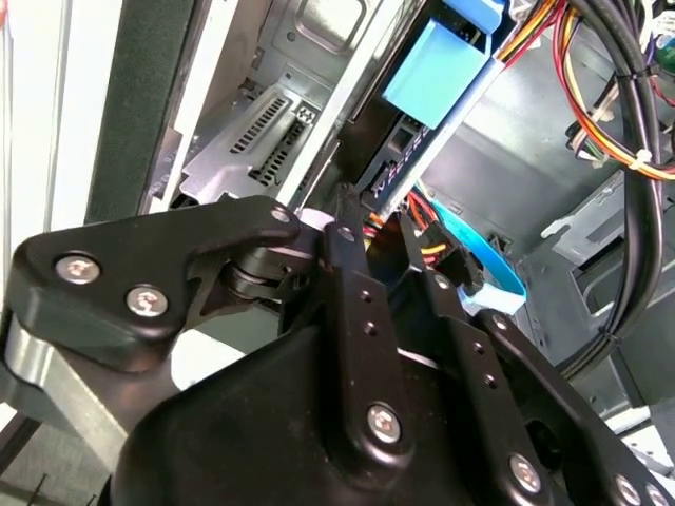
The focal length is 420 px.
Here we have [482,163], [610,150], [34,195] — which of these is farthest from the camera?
[34,195]

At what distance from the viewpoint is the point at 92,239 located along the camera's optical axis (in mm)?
76

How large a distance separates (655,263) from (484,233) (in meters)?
0.148

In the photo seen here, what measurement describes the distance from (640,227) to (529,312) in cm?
10.2

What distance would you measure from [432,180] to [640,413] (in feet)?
0.624

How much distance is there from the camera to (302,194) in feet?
0.534

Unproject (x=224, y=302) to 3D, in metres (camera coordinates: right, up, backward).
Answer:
(-0.028, -0.013, -0.103)

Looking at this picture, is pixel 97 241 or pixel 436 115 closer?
pixel 97 241

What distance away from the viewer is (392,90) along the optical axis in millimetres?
129

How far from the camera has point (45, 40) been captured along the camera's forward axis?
11.86 inches

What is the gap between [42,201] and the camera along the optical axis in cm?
39.4

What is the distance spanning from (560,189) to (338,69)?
182 millimetres

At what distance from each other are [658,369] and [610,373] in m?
0.023

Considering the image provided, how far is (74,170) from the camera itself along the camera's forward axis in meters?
0.367

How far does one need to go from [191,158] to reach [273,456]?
0.501ft

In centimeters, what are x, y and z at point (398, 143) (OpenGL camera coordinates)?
(2.2, 3.7, -14.6)

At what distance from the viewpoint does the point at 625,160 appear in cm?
18.5

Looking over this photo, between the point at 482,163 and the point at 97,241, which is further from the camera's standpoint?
the point at 482,163

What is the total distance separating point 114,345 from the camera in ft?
0.215

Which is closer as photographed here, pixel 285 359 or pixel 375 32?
pixel 285 359

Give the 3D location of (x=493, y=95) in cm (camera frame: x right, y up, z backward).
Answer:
(10.3, 10.2, -27.3)

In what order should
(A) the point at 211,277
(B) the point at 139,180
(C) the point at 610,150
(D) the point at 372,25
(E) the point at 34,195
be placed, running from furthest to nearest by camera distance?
(E) the point at 34,195
(C) the point at 610,150
(B) the point at 139,180
(D) the point at 372,25
(A) the point at 211,277

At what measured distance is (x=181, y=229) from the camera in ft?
0.297
